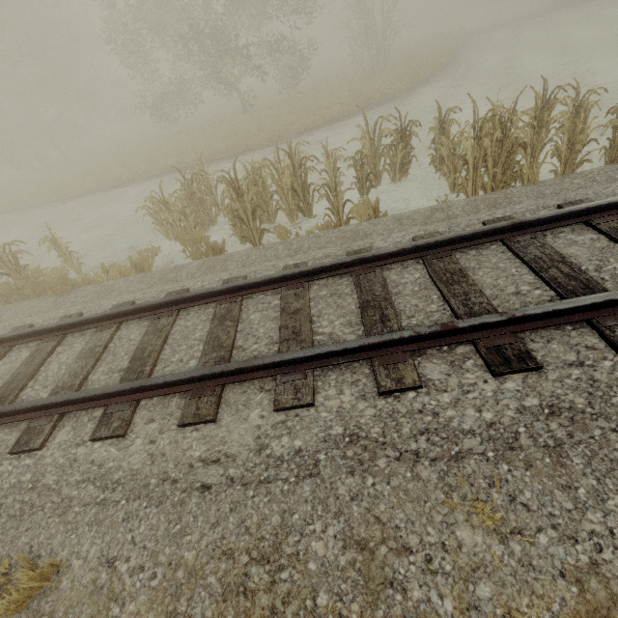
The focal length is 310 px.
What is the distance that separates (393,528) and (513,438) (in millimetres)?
1140

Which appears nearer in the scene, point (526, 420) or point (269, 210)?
point (526, 420)

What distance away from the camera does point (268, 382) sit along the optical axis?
3.23 metres

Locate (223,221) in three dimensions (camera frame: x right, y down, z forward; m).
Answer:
(-2.62, -2.68, 9.46)

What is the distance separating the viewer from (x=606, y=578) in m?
1.78

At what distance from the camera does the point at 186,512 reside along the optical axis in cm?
261

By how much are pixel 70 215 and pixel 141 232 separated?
7.21 m

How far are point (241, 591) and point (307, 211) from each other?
703 centimetres

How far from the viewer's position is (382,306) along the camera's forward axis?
359 centimetres

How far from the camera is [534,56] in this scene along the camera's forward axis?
1647cm

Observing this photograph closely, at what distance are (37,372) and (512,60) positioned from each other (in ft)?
80.2

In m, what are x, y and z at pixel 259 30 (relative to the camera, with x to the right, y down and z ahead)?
(-2.91, -16.28, 18.06)

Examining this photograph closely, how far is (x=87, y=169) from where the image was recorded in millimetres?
20438

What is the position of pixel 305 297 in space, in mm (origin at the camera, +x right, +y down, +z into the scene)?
(-44, -146, 4066)

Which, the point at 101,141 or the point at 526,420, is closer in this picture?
the point at 526,420

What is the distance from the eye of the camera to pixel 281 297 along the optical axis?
420cm

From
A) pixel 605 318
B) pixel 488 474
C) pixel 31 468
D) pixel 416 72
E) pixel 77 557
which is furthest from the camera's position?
pixel 416 72

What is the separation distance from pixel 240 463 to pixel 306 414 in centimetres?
71

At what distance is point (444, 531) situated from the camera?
6.89 ft

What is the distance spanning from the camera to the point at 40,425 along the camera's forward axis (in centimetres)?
349

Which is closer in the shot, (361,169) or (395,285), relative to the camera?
(395,285)

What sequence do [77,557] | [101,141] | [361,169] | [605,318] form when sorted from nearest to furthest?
[77,557]
[605,318]
[361,169]
[101,141]
